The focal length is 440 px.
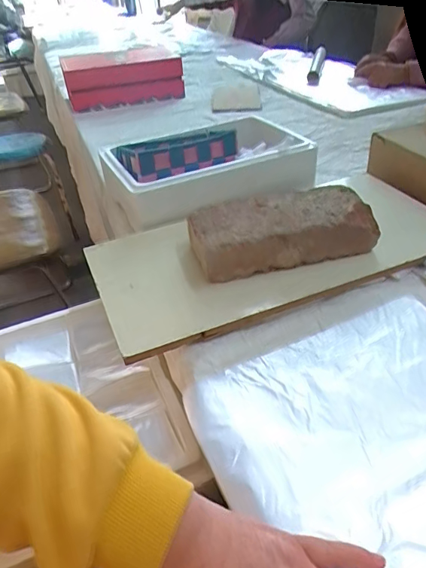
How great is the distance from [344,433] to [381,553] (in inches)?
3.75

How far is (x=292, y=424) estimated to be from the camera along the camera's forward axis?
400mm

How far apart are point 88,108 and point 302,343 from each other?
982mm

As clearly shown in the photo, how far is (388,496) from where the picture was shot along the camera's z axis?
34.4 cm

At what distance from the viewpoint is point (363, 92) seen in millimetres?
1138

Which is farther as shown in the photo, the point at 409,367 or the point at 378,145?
the point at 378,145

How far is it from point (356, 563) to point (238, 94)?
1086mm

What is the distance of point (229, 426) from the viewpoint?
1.316ft

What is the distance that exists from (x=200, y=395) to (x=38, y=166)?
2.021 metres

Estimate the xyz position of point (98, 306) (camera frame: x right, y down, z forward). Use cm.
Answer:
(-16.8, 3.3, 64.7)

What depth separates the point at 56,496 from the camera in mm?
264

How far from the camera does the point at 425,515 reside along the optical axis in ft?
1.092

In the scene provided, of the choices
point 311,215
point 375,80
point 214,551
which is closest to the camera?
point 214,551

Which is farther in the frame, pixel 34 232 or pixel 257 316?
pixel 34 232

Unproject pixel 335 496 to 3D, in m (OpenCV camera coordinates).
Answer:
(0.097, 0.168, 0.346)

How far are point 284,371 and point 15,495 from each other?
272mm

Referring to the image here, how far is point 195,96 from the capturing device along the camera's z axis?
50.57 inches

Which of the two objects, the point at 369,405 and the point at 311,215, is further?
the point at 311,215

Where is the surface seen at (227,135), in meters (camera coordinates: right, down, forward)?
(0.024, -0.242, 0.717)

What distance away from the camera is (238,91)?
3.822ft

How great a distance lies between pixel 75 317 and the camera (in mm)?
647

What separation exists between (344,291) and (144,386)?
27.1cm

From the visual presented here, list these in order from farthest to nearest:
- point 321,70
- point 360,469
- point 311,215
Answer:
point 321,70 → point 311,215 → point 360,469
